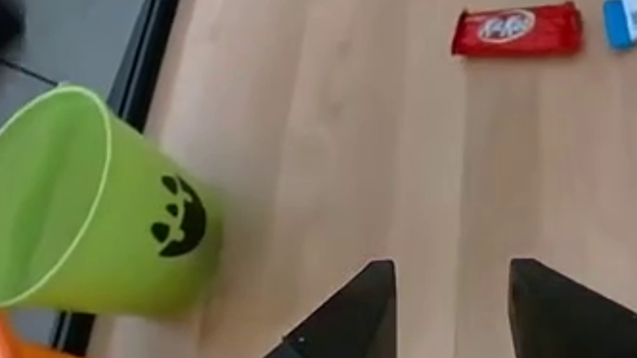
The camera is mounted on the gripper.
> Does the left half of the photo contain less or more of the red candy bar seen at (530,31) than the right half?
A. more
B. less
B
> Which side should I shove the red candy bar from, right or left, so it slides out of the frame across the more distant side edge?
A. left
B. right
B
